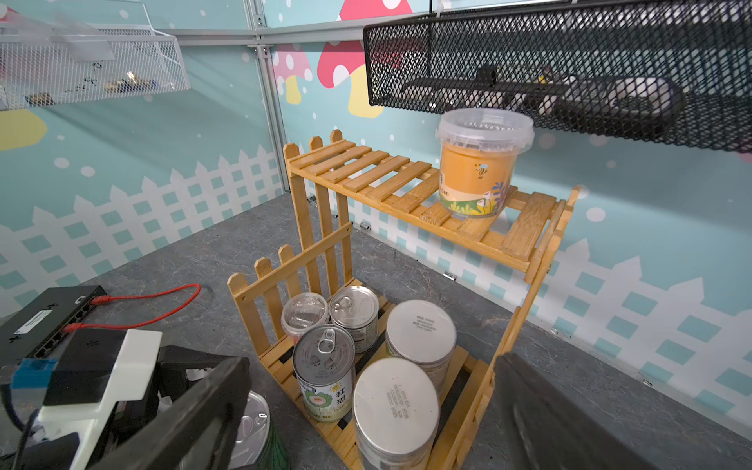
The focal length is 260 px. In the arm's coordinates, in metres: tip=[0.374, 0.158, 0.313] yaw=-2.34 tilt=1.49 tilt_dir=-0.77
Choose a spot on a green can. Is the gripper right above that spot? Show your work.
Green can: pixel (259, 446)
Going straight down, the gripper lands: below the picture
Offset right in the picture ≈ -0.100 m
Offset up in the picture ≈ 0.051 m
Picture right, in the arm's axes = (cos(yaw), sin(yaw)) = (cos(-2.34), sin(-2.34)) = (-0.696, -0.718)
Picture up, in the arm's axes = (-sin(yaw), cos(yaw)) = (0.718, -0.696)
Move = offset right × picture right + offset up × picture up = -0.100 × (-0.696, -0.718) + 0.051 × (0.718, -0.696) = (0.106, 0.036) m
New position = tip + move = (0.374, 0.158) + (0.106, 0.036) = (0.480, 0.194) m
Length of the move = √(0.106² + 0.036²) = 0.112 m
Lined up (within 0.02 m)? 0.112 ≥ 0.02, so no
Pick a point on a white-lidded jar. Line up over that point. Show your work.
White-lidded jar: pixel (395, 402)
Going straight down, the gripper lands: below the picture
Offset right in the picture ≈ 0.023 m
Offset up in the picture ≈ 0.082 m
Picture right, in the arm's axes = (cos(yaw), sin(yaw)) = (cos(-2.34), sin(-2.34)) = (-0.696, -0.718)
Picture up, in the arm's axes = (-sin(yaw), cos(yaw)) = (0.718, -0.696)
Move = offset right × picture right + offset up × picture up = 0.023 × (-0.696, -0.718) + 0.082 × (0.718, -0.696) = (0.043, -0.074) m
New position = tip + move = (0.374, 0.158) + (0.043, -0.074) = (0.417, 0.084) m
Length of the move = √(0.043² + (-0.074)²) = 0.086 m
Lined up before the move (within 0.02 m)? 0.086 ≥ 0.02, so no
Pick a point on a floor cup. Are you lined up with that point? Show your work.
Floor cup: pixel (484, 136)
Going straight down, the gripper lands: below the picture
Offset right in the picture ≈ 0.076 m
Offset up in the picture ≈ 0.127 m
Picture right, in the arm's axes = (cos(yaw), sin(yaw)) = (cos(-2.34), sin(-2.34)) = (-0.696, -0.718)
Picture up, in the arm's axes = (-sin(yaw), cos(yaw)) = (0.718, -0.696)
Move = offset right × picture right + offset up × picture up = 0.076 × (-0.696, -0.718) + 0.127 × (0.718, -0.696) = (0.038, -0.143) m
New position = tip + move = (0.374, 0.158) + (0.038, -0.143) = (0.412, 0.015) m
Length of the move = √(0.038² + (-0.143)²) = 0.148 m
Lined up (within 0.02 m)? 0.148 ≥ 0.02, so no
